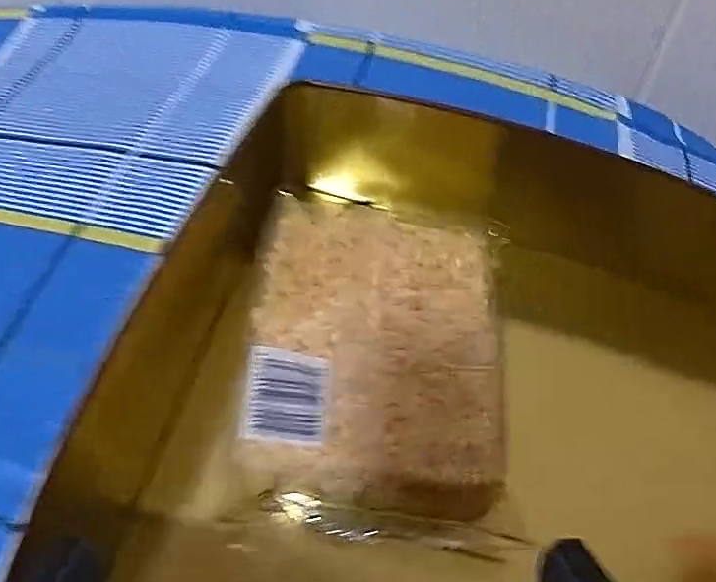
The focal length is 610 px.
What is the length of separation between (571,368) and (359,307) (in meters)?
0.081

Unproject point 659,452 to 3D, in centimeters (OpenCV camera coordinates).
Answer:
(10.4, 5.2, 18.2)

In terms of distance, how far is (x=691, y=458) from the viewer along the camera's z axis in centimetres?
18.2

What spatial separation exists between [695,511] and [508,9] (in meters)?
0.279

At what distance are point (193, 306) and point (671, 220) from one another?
169 millimetres

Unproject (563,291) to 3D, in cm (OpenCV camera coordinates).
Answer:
(7.7, -0.1, 21.8)

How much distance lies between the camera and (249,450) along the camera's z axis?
0.141 meters

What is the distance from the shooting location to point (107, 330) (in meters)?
0.187

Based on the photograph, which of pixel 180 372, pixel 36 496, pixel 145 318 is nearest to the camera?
pixel 36 496

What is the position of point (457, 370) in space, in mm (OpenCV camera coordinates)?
(28, 22, 165)

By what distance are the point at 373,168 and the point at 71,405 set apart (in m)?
0.131

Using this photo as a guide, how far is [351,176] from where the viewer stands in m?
0.218

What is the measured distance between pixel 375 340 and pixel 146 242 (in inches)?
3.89

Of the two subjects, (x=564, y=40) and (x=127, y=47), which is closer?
(x=127, y=47)

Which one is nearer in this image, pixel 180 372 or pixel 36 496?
pixel 36 496

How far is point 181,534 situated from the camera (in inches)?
5.91

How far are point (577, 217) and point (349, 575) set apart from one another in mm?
147

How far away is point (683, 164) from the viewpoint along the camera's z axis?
27.6 cm

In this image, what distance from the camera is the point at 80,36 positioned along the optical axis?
0.301 m

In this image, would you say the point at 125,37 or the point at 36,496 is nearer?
the point at 36,496

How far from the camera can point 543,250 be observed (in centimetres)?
22.6

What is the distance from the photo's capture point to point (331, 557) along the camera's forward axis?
15.2 cm

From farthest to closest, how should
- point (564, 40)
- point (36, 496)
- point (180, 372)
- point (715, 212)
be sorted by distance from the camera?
point (564, 40)
point (715, 212)
point (180, 372)
point (36, 496)
